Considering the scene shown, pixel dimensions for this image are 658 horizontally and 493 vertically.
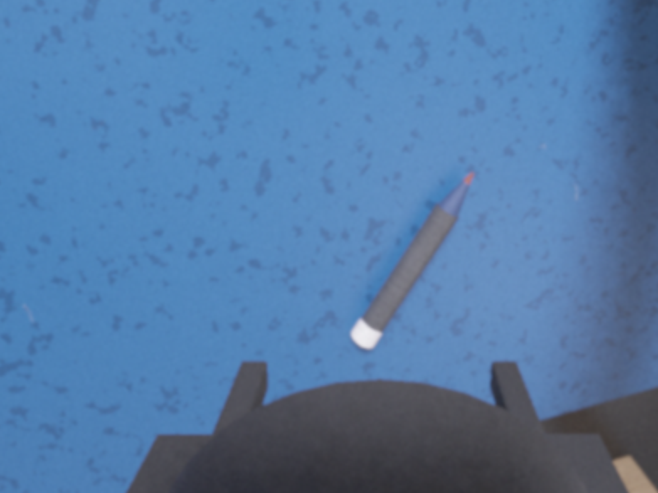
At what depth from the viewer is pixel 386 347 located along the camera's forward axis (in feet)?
1.558

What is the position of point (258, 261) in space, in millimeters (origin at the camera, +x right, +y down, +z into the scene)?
(-45, 9, 427)

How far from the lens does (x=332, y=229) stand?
1.392ft

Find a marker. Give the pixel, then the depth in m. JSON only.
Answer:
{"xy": [411, 266], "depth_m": 0.426}

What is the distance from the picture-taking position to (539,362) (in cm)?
50.5

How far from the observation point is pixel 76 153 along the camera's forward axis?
37.9 centimetres

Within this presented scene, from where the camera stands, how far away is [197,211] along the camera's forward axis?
1.329 ft

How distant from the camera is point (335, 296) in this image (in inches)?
17.65

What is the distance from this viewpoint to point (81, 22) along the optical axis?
347 mm

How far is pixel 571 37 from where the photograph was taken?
38.7cm
